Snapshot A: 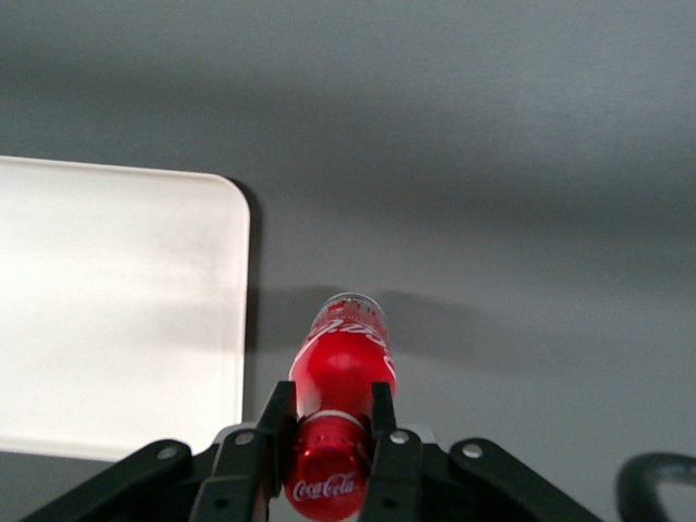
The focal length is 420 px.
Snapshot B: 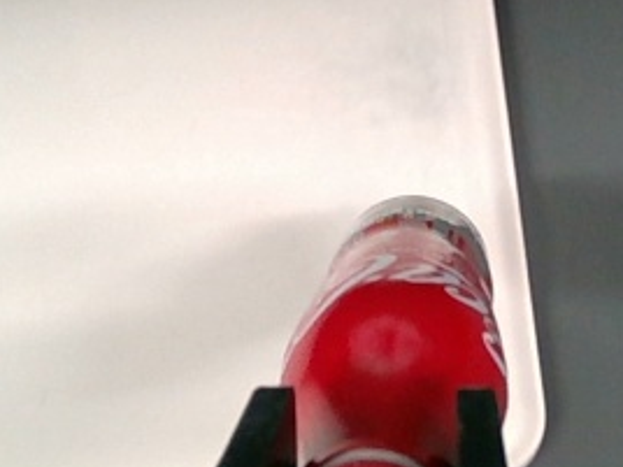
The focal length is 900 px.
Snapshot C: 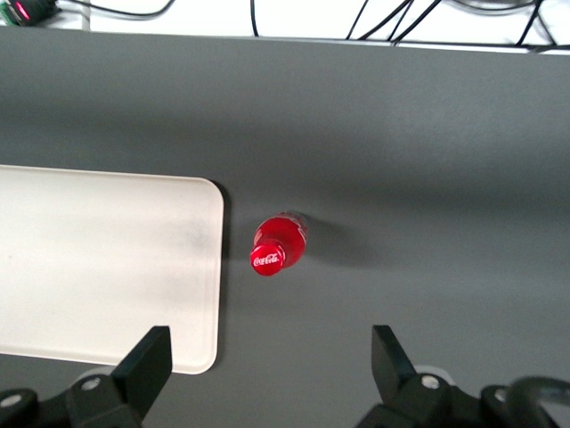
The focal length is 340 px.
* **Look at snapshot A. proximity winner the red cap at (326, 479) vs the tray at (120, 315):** The red cap.
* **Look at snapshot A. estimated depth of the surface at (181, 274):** 0.357 metres.
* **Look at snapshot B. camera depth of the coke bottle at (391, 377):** 0.171 metres.
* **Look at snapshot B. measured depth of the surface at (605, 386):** 0.416 metres.
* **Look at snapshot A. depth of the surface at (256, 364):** 0.369 metres.
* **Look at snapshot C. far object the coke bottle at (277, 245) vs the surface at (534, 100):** The surface at (534, 100).
